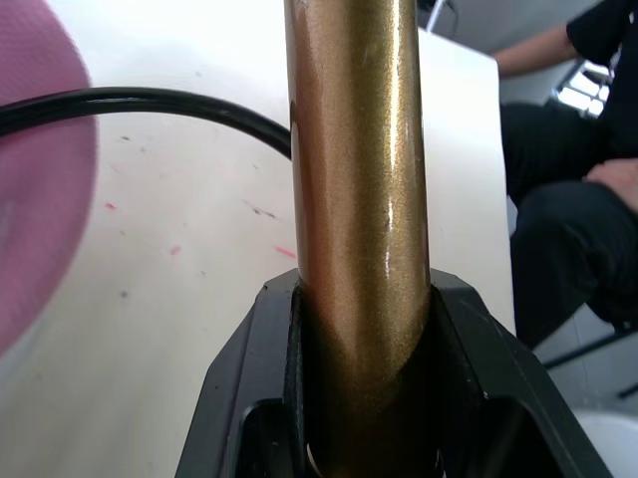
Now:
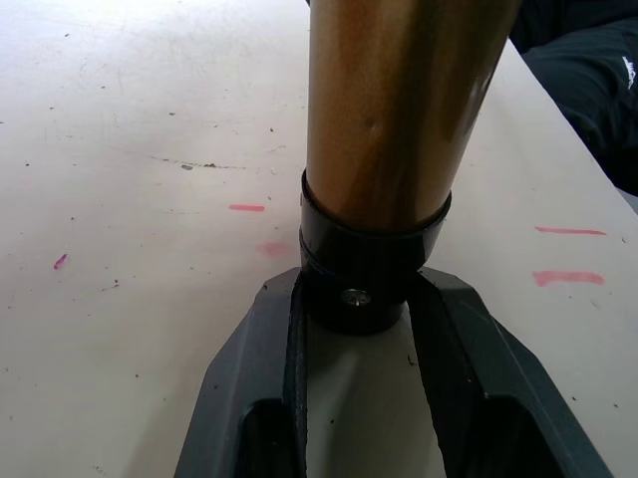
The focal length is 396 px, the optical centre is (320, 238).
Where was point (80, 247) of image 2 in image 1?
[187, 244]
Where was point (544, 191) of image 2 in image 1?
hidden
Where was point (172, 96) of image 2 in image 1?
[259, 154]
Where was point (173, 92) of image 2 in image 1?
[260, 151]
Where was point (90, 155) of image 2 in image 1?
[201, 183]
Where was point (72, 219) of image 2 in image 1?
[185, 224]
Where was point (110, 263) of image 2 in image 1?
[202, 259]
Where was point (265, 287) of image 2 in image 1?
on the gripper
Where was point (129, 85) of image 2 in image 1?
[233, 136]
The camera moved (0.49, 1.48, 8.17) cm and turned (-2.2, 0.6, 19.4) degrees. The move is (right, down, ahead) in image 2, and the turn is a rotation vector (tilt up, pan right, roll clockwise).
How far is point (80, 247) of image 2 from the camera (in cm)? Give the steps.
In image 1: (187, 244)
Lens distortion: small
With the camera's turn undone = (187, 244) rotated by (2.2, -0.6, -19.4) degrees = (190, 274)
Disparity in x = 190 - 80 = 110 px
Pixels from centre = 190 - 320 = -130 px
Depth = (focal length * move right - pixels from centre * move ahead) / disparity = (396 * 0.49 - (-130) * 8.17) / 110 = (194.04 - (-1062.1)) / 110 = 1256.14 / 110 = 11.4 cm
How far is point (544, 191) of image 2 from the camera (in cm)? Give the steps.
In image 1: hidden, so can't triangulate
Depth: about 14.7 cm
